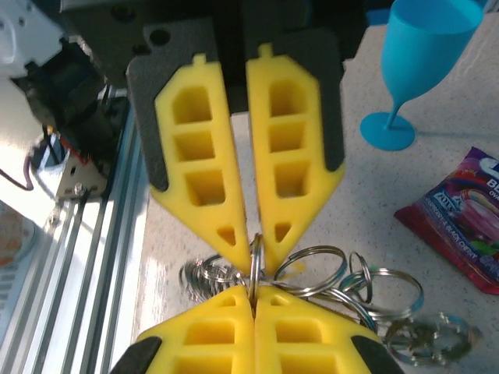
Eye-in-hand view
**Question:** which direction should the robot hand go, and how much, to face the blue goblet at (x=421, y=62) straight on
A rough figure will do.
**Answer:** To center the blue goblet at (x=421, y=62) on the tool axis, the gripper moves 169mm right and 53mm up.

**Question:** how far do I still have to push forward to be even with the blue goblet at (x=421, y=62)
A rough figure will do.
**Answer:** The forward offset of the blue goblet at (x=421, y=62) from the gripper's fingertips along the approach axis is 262mm.

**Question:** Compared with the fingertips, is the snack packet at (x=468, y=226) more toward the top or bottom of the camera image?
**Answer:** The snack packet at (x=468, y=226) is nearer the top of the camera image than the fingertips.

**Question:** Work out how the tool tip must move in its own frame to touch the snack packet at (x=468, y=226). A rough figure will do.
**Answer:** The fingertips will meet the snack packet at (x=468, y=226) after a gripper-frame move of 225mm right, 101mm down and 199mm forward.

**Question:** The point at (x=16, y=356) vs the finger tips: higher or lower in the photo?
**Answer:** The point at (x=16, y=356) is lower in the photo.

